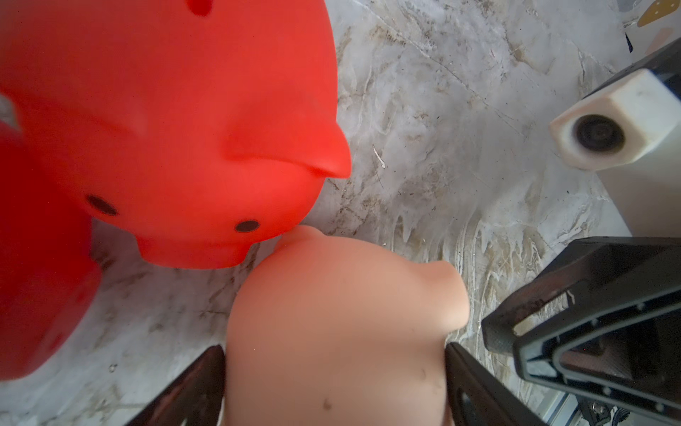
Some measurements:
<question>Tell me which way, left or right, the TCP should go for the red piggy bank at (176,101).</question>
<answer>left</answer>
